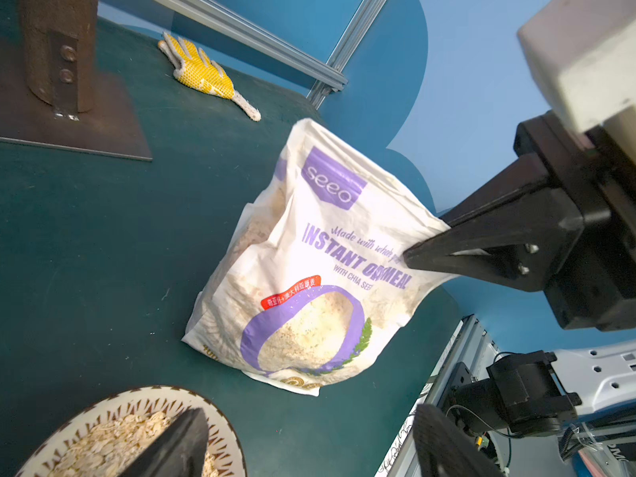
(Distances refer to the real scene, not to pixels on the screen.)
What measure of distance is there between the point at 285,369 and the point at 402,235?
0.401 ft

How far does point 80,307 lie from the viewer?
19.5 centimetres

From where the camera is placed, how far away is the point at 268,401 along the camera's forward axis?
242 mm

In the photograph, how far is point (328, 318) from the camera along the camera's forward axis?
0.542ft

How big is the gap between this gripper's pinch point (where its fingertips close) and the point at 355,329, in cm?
8.4

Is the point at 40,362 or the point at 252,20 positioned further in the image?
the point at 252,20

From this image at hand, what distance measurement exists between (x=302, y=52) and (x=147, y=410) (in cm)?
67.4

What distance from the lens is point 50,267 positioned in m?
0.198

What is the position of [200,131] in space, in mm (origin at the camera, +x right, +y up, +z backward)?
(-170, 143, -391)

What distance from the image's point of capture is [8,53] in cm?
27.3

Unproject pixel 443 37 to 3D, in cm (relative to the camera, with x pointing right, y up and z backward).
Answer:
(26.6, 40.0, -60.7)

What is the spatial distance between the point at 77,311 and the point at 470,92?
0.728 m

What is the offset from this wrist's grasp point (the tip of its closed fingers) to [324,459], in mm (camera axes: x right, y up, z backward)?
(8, -142, -152)

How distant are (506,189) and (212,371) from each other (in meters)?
0.247

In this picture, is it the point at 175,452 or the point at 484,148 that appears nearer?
the point at 175,452

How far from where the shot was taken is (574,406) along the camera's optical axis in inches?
11.82

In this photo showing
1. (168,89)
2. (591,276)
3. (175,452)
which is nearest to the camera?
(175,452)

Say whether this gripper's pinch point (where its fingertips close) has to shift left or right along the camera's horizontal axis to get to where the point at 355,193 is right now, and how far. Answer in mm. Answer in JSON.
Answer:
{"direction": "right", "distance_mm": 21}

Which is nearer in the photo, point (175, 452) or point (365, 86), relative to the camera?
point (175, 452)

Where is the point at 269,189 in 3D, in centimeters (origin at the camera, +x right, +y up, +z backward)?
(-2.7, 2.5, -14.8)

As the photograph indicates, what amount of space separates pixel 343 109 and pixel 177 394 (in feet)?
2.411

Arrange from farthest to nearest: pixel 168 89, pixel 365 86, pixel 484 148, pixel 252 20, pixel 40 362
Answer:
pixel 365 86, pixel 484 148, pixel 252 20, pixel 168 89, pixel 40 362

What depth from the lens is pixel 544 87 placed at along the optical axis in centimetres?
10.0

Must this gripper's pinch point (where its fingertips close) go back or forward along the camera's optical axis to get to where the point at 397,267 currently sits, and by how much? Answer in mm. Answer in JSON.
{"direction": "forward", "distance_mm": 62}

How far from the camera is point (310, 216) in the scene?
14.2 centimetres

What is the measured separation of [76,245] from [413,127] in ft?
2.191

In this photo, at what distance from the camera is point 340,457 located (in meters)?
0.255
